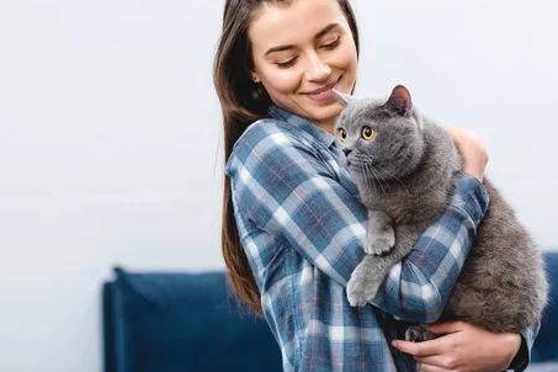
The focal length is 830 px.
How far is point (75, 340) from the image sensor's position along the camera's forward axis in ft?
8.60

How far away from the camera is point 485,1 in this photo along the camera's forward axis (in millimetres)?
2871

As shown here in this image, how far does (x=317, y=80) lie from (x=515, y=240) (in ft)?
1.30

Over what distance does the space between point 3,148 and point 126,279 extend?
0.56m

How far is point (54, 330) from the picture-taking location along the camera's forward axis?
2608 mm

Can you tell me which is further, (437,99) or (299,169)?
(437,99)

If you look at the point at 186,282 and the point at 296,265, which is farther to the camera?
the point at 186,282

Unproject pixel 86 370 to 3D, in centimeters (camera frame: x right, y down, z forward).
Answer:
(-61, 58, 263)

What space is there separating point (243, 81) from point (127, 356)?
126 centimetres

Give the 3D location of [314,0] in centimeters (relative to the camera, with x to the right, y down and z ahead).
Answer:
(6, -29, 130)

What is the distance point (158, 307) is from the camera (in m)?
2.46

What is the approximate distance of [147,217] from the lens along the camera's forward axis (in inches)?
105

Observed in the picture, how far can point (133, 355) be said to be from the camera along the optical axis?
2.44 meters

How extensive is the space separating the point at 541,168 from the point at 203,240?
1222mm

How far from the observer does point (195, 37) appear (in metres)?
2.67

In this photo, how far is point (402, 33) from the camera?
282cm

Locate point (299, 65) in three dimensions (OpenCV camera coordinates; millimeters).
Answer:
(33, -189, 1301)

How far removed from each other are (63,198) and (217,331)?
0.64m

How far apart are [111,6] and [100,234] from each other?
28.2 inches

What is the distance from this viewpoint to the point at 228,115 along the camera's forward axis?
1.44m

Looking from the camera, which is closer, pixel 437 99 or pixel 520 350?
pixel 520 350
